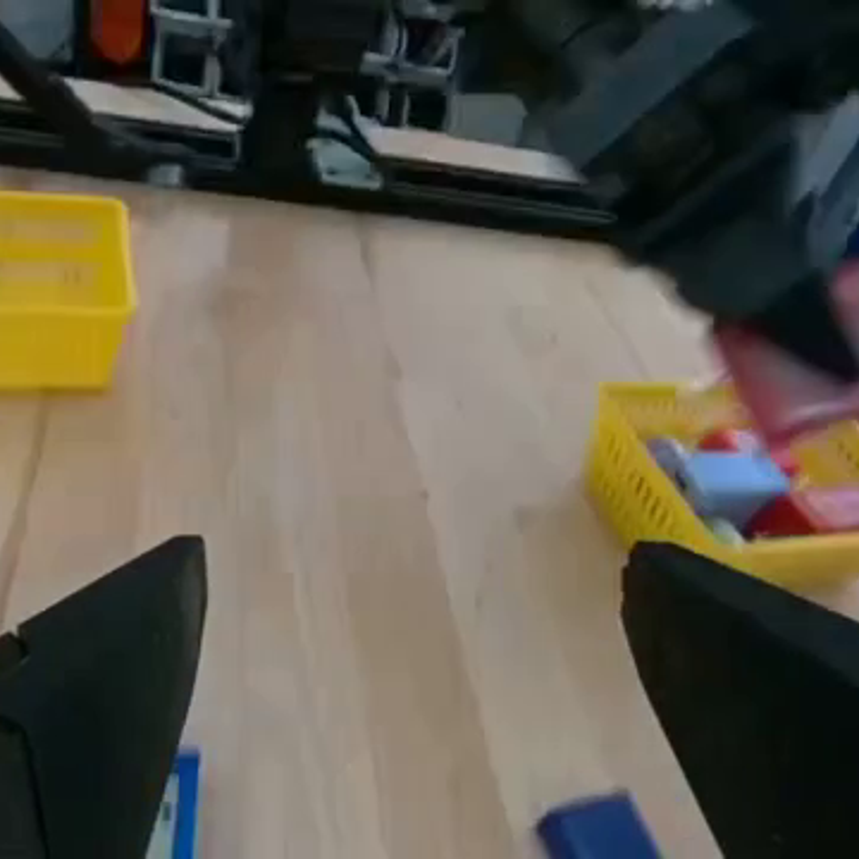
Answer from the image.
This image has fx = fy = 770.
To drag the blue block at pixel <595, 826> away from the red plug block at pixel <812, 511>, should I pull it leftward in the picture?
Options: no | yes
yes
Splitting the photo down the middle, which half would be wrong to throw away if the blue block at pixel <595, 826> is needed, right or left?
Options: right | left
right
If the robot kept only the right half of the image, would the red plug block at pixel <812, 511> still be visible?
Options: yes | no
yes
